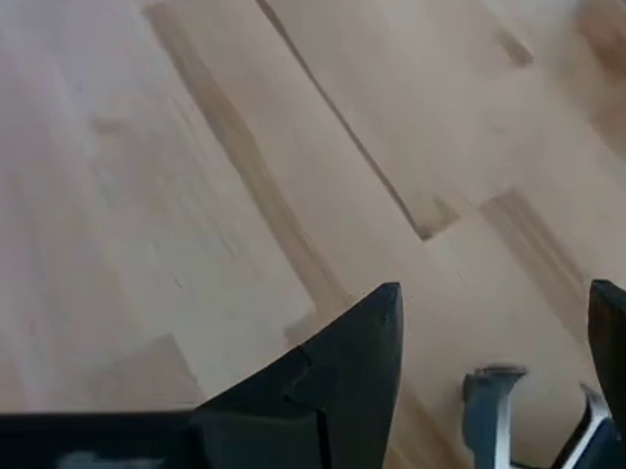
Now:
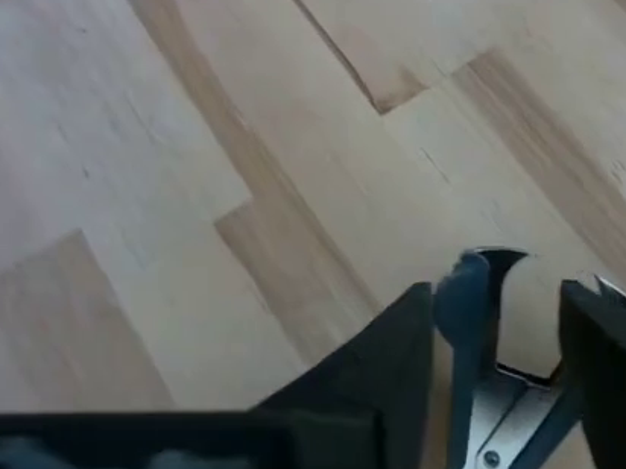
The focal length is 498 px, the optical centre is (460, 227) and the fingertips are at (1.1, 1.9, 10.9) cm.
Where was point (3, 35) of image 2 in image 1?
[111, 160]
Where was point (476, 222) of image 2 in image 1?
[497, 329]
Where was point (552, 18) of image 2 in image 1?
[561, 163]
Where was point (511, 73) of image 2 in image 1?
[527, 208]
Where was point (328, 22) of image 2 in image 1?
[380, 158]
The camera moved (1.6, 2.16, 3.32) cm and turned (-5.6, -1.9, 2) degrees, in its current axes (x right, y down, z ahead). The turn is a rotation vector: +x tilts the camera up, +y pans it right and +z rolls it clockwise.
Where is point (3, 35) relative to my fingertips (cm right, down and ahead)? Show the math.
Match in image 1: (111, 160)
Lens distortion: small
With the camera's turn undone = (111, 160) rotated by (5.6, 1.9, -2) degrees = (127, 124)
Shift in x = 127 - 3 = 124 px
Pixels from centre = 127 - 460 = -333 px
Depth = (focal length * move right - pixels from centre * move ahead) / shift = (498 * 1.6 - (-333) * 3.32) / 124 = (796.8 - (-1105.56)) / 124 = 1902.36 / 124 = 15.3 cm
Right of the camera ≈ -14.2 cm
Down from the camera ≈ -6.0 cm
Offset = (right, down, depth) - fingertips = (-14.2, -6.0, 15.3) - (1.1, 1.9, 10.9) = (-15.3, -7.9, 4.4) cm
Between the fingers? no
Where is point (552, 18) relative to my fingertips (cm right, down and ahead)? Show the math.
Match in image 1: (561, 163)
Lens distortion: small
With the camera's turn undone = (561, 163) rotated by (5.6, 1.9, -2) degrees = (577, 108)
Shift in y = 108 - 18 = 90 px
Pixels from centre = 108 - 227 = -119 px
Depth = (focal length * move down - pixels from centre * move ahead) / shift = (498 * 2.16 - (-119) * 3.32) / 90 = (1075.68 - (-395.08)) / 90 = 1470.76 / 90 = 16.3 cm
Right of the camera = (x - centre x) * depth / focal length = (552 - 460) * 16.3 / 498 = 3.0 cm
Down from the camera = (y - centre y) * depth / focal length = (18 - 227) * 16.3 / 498 = -6.8 cm
Offset = (right, down, depth) - fingertips = (3.0, -6.8, 16.3) - (1.1, 1.9, 10.9) = (1.9, -8.7, 5.4) cm
Between the fingers? no
